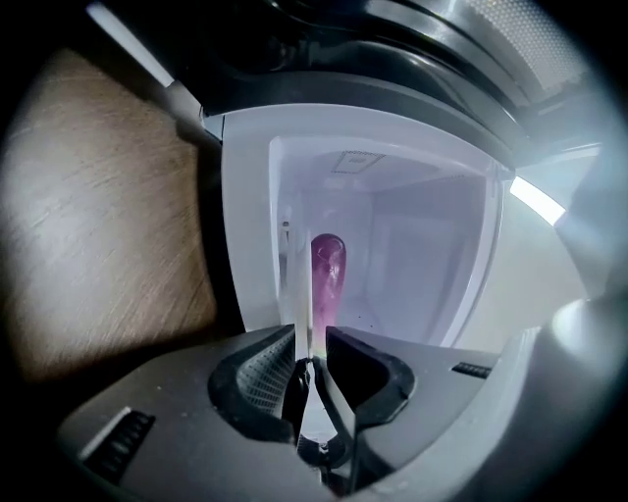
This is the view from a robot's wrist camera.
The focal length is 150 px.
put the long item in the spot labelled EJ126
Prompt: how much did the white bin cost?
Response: can't tell from the photo

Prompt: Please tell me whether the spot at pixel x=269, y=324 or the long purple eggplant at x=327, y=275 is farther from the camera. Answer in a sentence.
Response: The long purple eggplant at x=327, y=275 is more distant.

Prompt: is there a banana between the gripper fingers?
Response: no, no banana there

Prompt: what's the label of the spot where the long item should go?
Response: it should go in the spot labelled EJ126.

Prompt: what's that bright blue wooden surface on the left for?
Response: the wooden surface on the left is actually brown, not bright blue.

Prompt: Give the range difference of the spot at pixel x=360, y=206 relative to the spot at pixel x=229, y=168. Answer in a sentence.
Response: The spot at pixel x=360, y=206 is 25.2 centimeters farther back.

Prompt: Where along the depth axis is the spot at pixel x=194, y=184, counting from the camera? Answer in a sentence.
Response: The spot at pixel x=194, y=184 sits about 7.4 centimeters away.

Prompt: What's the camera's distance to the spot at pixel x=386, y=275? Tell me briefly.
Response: Roughly 28.3 centimeters.

